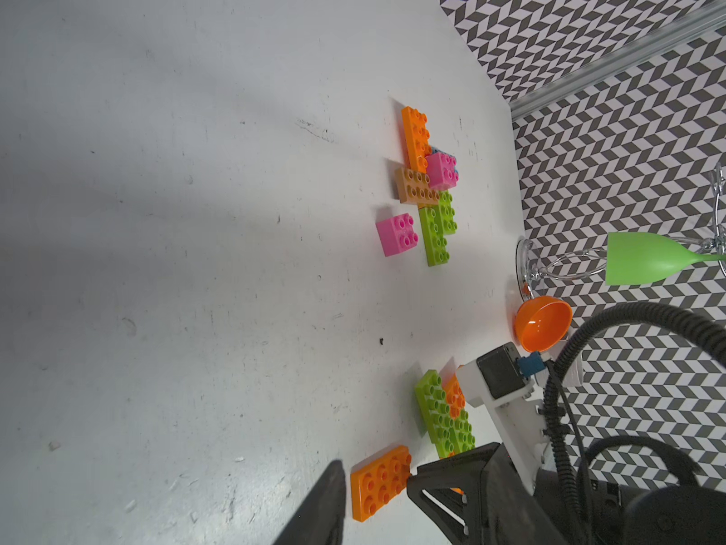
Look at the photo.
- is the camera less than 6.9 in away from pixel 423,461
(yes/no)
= no
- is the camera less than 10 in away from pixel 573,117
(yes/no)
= no
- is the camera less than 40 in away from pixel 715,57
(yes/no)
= yes
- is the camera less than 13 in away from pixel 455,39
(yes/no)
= no
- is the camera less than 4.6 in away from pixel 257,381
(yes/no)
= no
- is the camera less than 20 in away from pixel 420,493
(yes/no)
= yes
